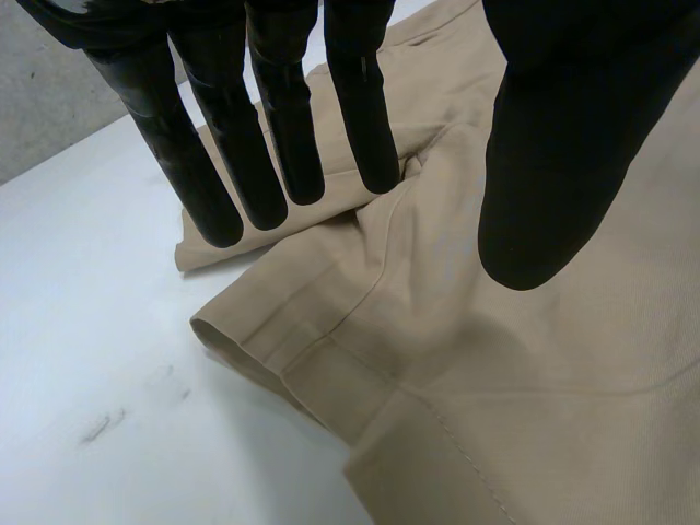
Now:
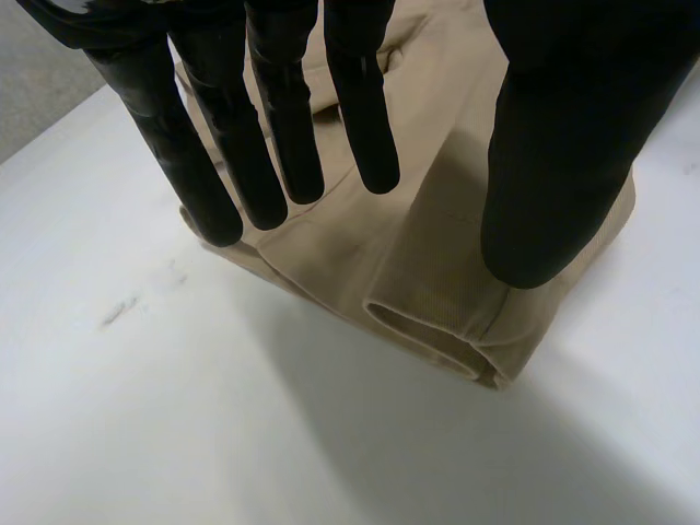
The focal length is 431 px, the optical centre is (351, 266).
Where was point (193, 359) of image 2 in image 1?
[202, 501]
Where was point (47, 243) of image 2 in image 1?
[7, 323]
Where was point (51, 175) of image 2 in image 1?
[14, 238]
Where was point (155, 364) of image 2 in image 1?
[154, 505]
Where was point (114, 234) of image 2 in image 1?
[94, 323]
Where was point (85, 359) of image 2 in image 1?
[60, 490]
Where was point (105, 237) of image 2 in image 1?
[83, 326]
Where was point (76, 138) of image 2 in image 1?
[44, 197]
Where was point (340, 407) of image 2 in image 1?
out of view
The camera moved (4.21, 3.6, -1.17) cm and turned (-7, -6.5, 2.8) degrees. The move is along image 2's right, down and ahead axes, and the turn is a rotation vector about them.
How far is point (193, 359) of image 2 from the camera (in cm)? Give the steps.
Match in image 1: (202, 501)
Lens distortion: small
With the camera's turn undone = (202, 501) rotated by (7, 6.5, -2.8) degrees = (271, 436)
Shift in x = 271 − 193 = 78 px
Pixels from centre = 271 − 351 = -80 px
Depth = (focal length × move right − pixels from centre × move ahead) / shift = (431 × 4.21 − (-80) × (-1.17)) / 78 = (1814.51 − 93.6) / 78 = 1720.91 / 78 = 22.1 cm
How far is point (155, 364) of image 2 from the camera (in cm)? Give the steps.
Match in image 1: (154, 505)
Lens distortion: small
With the camera's turn undone = (154, 505) rotated by (7, 6.5, -2.8) degrees = (229, 439)
Shift in y = 439 − 364 = 75 px
Pixels from centre = 439 − 266 = 173 px
Depth = (focal length × move down − pixels from centre × move ahead) / shift = (431 × 3.6 − 173 × (-1.17)) / 75 = (1551.6 − (-202.41)) / 75 = 1754.01 / 75 = 23.4 cm
